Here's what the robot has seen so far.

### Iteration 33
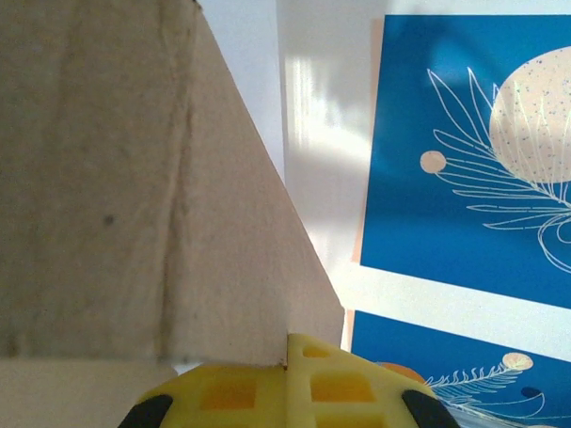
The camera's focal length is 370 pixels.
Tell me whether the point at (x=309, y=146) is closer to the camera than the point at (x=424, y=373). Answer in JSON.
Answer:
{"value": true}
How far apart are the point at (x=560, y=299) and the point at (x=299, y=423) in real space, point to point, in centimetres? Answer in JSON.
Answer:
{"value_cm": 69.5}

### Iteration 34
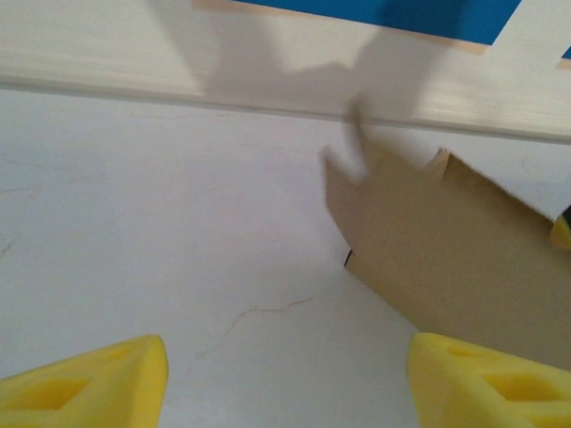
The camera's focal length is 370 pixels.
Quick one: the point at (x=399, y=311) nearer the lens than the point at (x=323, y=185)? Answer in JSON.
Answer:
{"value": true}
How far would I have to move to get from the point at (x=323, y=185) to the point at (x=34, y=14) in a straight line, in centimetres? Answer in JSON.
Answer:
{"value_cm": 38.1}

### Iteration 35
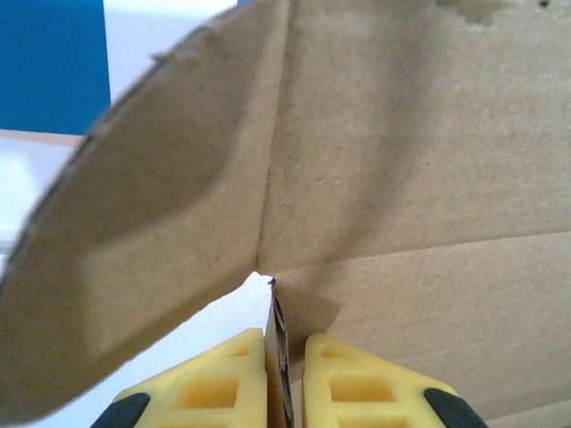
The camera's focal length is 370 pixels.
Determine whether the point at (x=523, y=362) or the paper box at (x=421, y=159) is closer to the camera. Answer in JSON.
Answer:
{"value": "paper box at (x=421, y=159)"}
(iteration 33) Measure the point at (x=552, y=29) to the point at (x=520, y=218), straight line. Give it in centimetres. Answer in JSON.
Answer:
{"value_cm": 25.1}

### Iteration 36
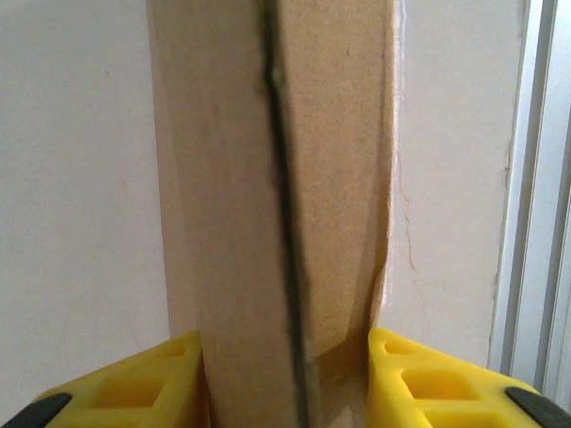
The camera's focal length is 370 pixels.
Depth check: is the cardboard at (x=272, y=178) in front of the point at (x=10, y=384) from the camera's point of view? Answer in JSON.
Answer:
{"value": true}
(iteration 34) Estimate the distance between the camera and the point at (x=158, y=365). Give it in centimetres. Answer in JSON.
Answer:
{"value_cm": 8.9}

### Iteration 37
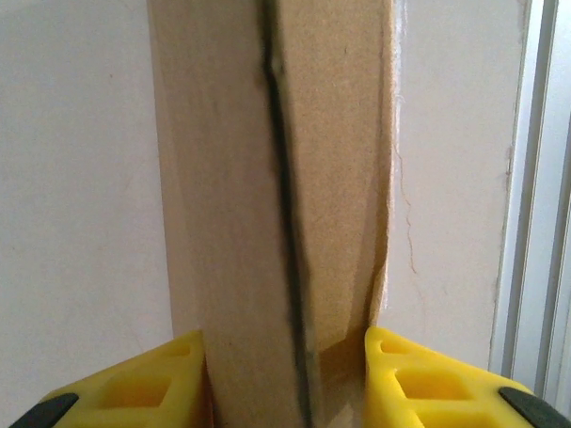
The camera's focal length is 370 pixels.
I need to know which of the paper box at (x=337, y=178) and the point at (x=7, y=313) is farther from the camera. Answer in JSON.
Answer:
{"value": "point at (x=7, y=313)"}

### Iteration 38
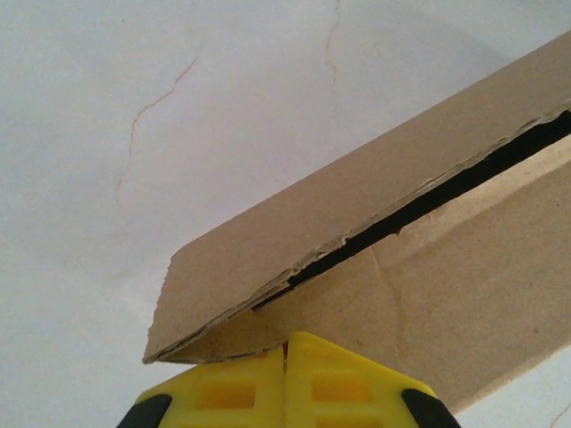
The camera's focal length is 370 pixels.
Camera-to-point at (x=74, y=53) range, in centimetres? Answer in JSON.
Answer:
{"value_cm": 29.4}
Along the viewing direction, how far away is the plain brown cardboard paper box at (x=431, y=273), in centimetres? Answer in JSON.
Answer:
{"value_cm": 10.6}
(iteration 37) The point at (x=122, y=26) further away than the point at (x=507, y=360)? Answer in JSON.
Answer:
{"value": false}
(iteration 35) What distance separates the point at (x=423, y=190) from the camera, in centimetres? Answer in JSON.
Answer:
{"value_cm": 8.1}
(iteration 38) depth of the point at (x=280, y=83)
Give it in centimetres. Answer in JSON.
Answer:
{"value_cm": 28.3}
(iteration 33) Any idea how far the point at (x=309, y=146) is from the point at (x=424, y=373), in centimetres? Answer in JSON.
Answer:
{"value_cm": 57.1}
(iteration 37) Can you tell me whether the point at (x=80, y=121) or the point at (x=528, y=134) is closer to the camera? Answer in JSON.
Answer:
{"value": "point at (x=80, y=121)"}
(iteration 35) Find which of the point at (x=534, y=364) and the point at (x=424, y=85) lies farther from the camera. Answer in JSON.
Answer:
{"value": "point at (x=534, y=364)"}
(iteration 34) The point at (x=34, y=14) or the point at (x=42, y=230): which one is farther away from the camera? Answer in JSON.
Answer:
{"value": "point at (x=34, y=14)"}
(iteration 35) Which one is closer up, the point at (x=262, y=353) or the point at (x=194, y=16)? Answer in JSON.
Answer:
{"value": "point at (x=262, y=353)"}
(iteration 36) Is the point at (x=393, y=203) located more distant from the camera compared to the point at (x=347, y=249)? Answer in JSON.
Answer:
{"value": true}
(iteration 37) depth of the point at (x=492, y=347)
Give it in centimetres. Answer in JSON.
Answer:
{"value_cm": 27.5}
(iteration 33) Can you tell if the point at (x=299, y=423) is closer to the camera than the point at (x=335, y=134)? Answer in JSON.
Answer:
{"value": true}
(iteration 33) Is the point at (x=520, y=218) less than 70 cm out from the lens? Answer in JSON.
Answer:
{"value": true}
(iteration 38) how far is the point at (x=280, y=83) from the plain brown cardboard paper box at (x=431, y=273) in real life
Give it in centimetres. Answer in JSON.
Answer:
{"value_cm": 21.6}
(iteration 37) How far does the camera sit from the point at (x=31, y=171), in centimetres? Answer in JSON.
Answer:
{"value_cm": 21.4}
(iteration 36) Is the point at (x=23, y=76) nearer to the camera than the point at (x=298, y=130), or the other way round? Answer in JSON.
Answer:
{"value": "point at (x=298, y=130)"}
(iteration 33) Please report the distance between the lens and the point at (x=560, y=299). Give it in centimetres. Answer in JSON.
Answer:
{"value_cm": 58.8}
